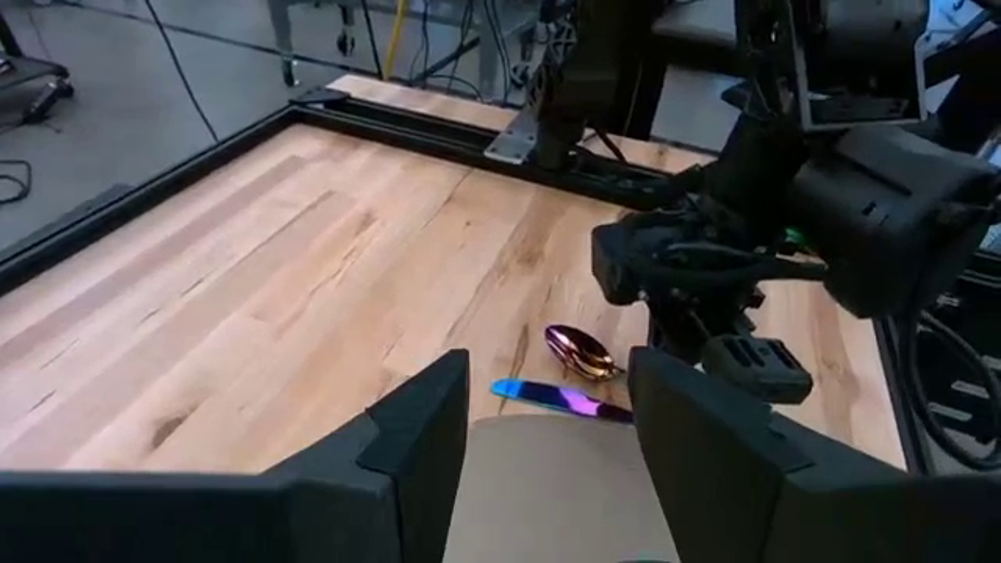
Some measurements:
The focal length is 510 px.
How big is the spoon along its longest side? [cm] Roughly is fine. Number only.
7
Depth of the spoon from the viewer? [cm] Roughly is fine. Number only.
42
